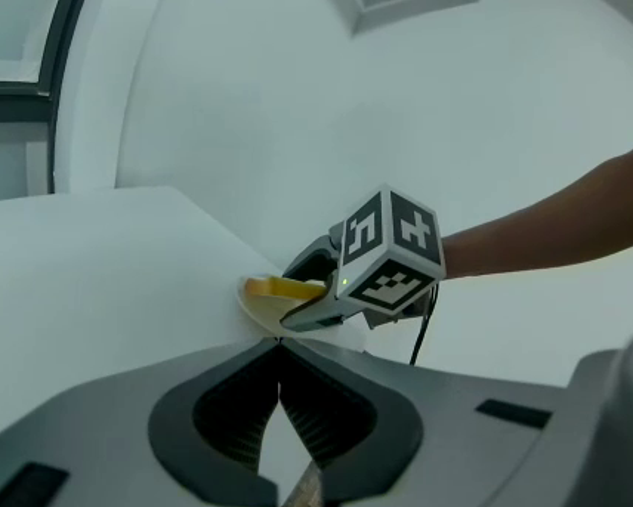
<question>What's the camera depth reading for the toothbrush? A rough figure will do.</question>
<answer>Not visible.</answer>
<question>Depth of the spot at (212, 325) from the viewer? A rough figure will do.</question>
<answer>0.27 m.</answer>
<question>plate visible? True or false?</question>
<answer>True.</answer>
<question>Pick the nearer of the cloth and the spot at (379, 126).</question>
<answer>No cloth visible.</answer>
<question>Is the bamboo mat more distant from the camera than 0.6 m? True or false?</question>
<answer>Not found.</answer>
